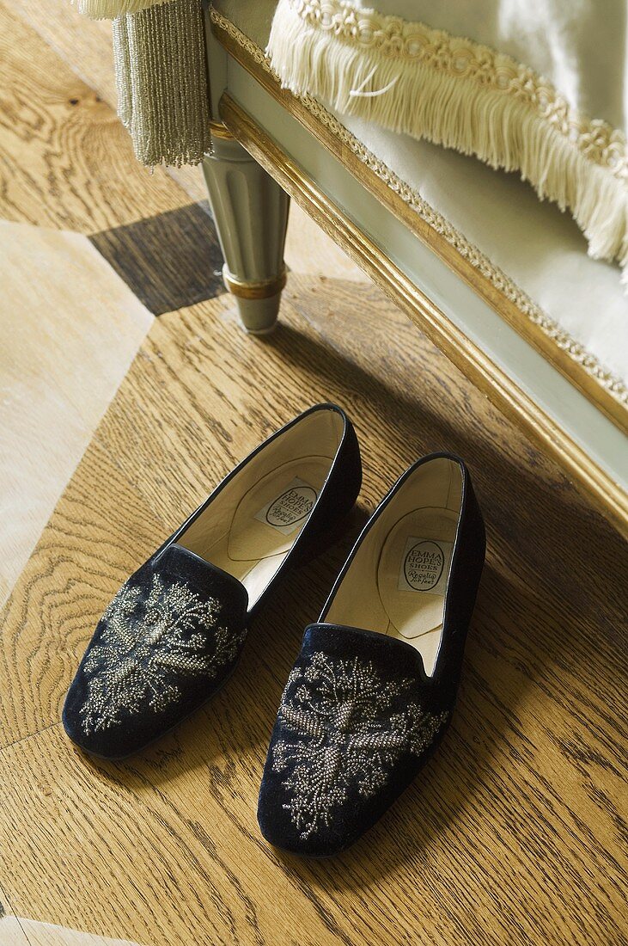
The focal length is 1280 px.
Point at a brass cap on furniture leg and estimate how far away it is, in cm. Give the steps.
Position in the image: (254, 285)
Opposite edges: (225, 285), (283, 285)
Apparent size = 283 - 225 = 58 px
True size ≈ 4.2 cm
Distance from the camera = focal length · true size / apparent size = 1280 · 4.2 / 58 = 92.7 cm
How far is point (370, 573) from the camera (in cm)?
77.5
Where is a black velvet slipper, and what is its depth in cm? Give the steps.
Position in the image: (377, 666)
Opposite edges: (301, 853), (459, 462)
Apparent size = √((459 - 301)² + (853 - 462)²) = 422 px
True size ≈ 23.6 cm
Distance from the camera = focal length · true size / apparent size = 1280 · 23.6 / 422 = 71.6 cm
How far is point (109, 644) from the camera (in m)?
0.745
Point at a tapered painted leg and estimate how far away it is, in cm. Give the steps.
Position in the image: (248, 229)
Opposite edges: (224, 126), (267, 331)
Apparent size = √((267 - 224)² + (331 - 126)²) = 209 px
True size ≈ 14.0 cm
Distance from the camera = focal length · true size / apparent size = 1280 · 14.0 / 209 = 85.7 cm
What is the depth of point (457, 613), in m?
0.737
